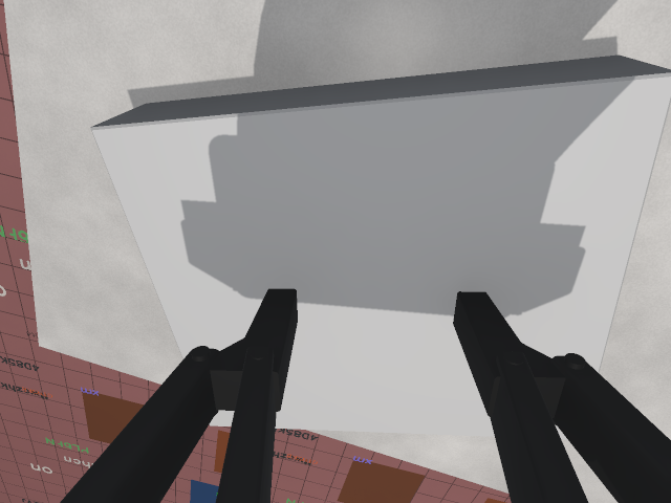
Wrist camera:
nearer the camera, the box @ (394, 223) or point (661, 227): The box @ (394, 223).
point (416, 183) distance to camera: 12.8 cm.
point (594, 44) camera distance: 13.5 cm.
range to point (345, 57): 14.6 cm.
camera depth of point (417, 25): 13.8 cm.
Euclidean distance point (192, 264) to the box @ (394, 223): 7.4 cm.
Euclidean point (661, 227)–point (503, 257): 7.5 cm.
